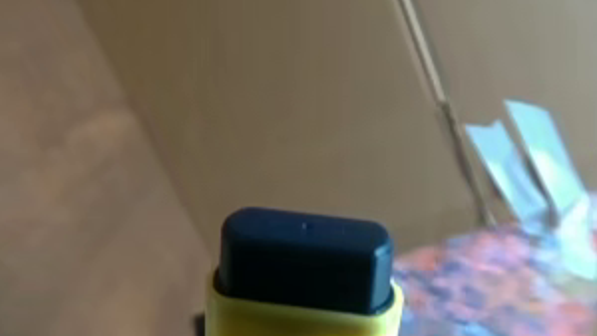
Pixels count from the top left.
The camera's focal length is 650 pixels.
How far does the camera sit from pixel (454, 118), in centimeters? 100.5cm
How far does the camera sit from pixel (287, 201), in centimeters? 106.3cm
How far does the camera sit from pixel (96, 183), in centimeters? 79.3cm
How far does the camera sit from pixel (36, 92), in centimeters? 74.2cm
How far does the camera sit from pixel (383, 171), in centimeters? 103.8cm
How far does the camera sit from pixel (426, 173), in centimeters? 103.6cm
